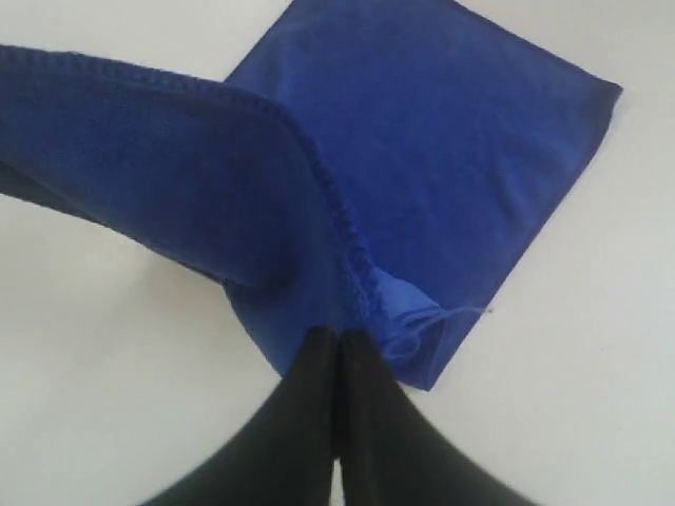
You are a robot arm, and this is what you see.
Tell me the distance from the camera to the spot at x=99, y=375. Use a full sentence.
Along the camera's viewing axis, the spot at x=99, y=375 is 410 mm out.
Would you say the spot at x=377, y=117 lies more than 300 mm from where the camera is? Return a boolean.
true
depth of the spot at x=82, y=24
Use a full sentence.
The estimated depth of the spot at x=82, y=24 from the camera is 496 mm.
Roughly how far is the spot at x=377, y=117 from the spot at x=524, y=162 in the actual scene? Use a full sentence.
The actual distance between the spot at x=377, y=117 and the spot at x=524, y=162 is close to 126 mm.
